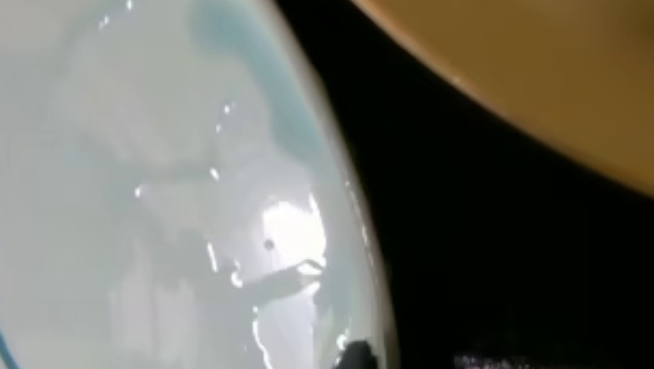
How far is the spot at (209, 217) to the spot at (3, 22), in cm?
4.5cm.
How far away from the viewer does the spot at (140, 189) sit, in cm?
10.7cm.
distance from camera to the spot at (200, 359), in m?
0.111m.
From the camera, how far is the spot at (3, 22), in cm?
11.0cm.
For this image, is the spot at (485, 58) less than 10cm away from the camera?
Yes.
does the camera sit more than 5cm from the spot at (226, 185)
Yes.
